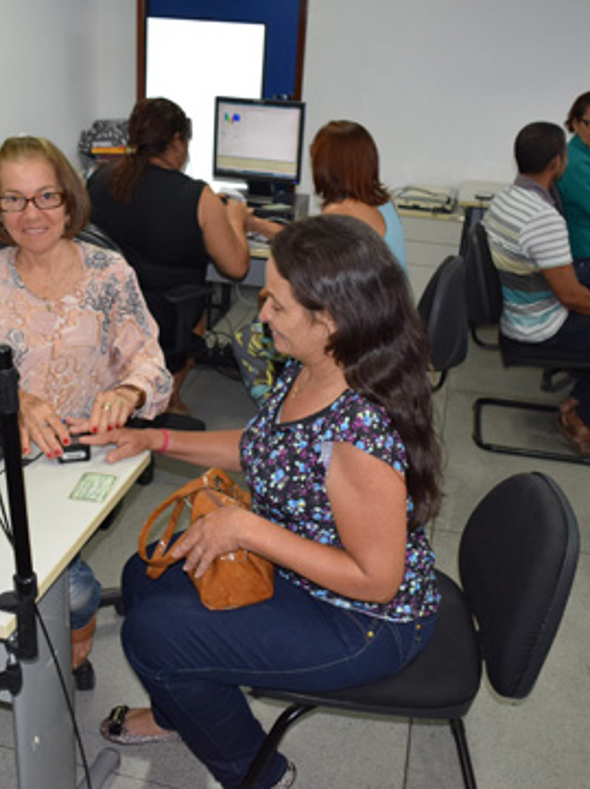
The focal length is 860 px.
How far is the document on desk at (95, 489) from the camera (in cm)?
161.8
